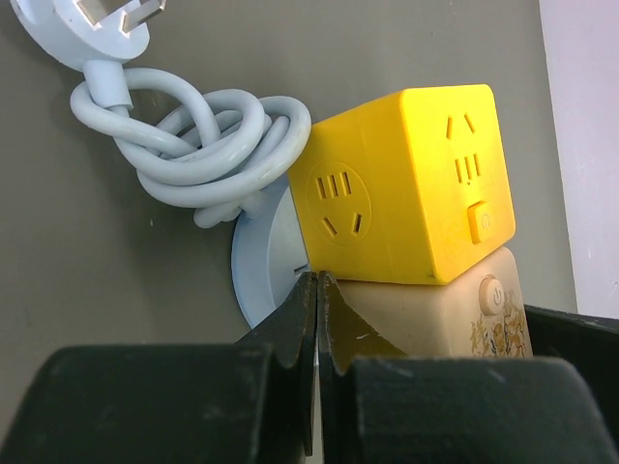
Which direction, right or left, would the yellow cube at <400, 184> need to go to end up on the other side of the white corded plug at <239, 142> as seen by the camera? left
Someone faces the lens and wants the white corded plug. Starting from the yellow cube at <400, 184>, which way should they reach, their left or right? right
